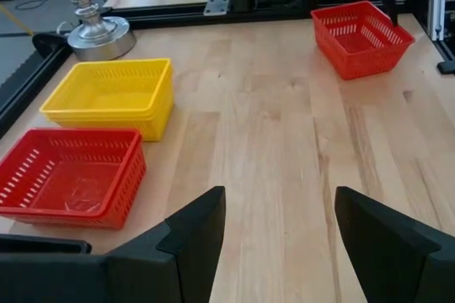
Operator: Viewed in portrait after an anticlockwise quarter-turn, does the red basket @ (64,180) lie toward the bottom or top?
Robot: Bottom.
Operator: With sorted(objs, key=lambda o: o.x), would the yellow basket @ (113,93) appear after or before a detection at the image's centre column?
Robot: Before.
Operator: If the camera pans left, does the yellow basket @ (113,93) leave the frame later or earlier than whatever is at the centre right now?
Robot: Later.
